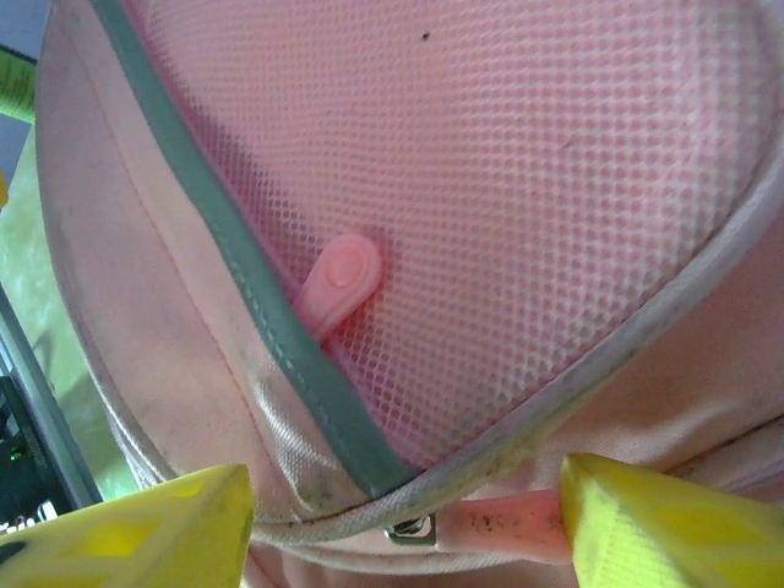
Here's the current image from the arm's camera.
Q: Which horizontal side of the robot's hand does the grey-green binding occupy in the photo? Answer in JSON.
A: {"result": "left"}
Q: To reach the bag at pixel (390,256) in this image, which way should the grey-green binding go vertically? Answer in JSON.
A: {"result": "up"}
